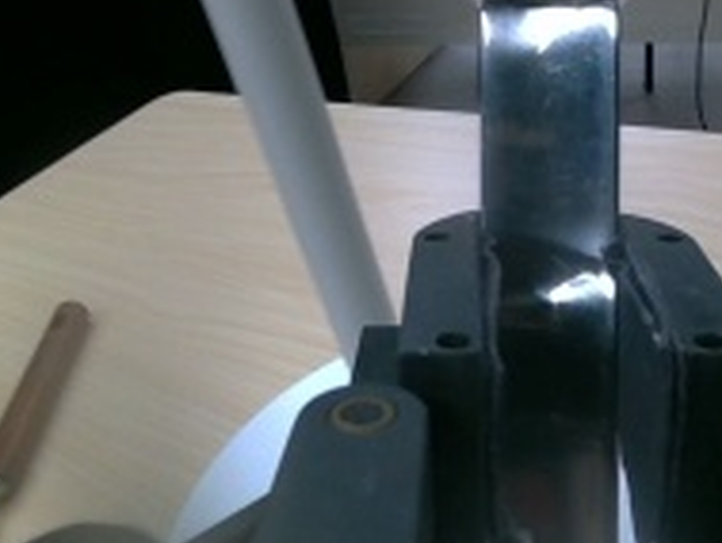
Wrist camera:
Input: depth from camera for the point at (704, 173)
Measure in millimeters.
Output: 430 millimeters
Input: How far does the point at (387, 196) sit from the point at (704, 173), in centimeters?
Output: 18.8 centimeters
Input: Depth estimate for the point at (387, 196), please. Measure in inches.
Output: 20.1 inches
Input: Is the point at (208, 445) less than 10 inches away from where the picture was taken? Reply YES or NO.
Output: NO
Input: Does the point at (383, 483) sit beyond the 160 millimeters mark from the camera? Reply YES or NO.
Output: NO
